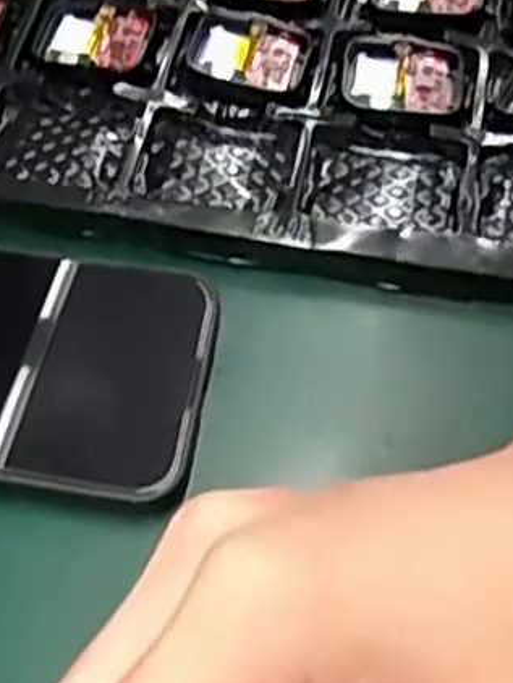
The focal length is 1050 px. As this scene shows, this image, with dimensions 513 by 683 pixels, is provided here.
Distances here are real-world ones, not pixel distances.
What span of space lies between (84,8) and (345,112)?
112mm

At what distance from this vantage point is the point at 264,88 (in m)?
0.37

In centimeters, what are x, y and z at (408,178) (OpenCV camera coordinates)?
(5.1, -5.5, 35.4)

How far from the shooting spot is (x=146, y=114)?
1.194ft

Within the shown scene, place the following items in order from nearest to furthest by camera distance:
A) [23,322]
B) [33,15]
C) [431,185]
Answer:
[23,322] < [431,185] < [33,15]

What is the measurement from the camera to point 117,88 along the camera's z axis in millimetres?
367

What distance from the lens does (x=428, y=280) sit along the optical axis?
13.13 inches

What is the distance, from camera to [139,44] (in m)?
0.39

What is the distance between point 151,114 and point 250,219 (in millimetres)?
61

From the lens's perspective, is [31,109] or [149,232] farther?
[31,109]

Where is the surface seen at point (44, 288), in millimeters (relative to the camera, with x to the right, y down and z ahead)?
(-66, -16, 323)

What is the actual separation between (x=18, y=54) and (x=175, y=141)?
0.241ft

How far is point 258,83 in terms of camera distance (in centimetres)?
37.6

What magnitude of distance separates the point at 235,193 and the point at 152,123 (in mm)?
44

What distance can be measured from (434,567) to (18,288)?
0.563 feet

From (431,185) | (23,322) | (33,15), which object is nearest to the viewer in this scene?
(23,322)

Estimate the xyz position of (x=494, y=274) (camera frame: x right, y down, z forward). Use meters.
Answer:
(0.073, -0.021, 0.326)

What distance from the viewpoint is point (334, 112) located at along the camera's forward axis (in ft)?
1.20

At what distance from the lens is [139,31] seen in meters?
0.39

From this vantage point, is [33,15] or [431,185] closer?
[431,185]

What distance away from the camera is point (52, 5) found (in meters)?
0.40

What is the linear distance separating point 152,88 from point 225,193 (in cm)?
5.3

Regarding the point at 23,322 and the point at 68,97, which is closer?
the point at 23,322
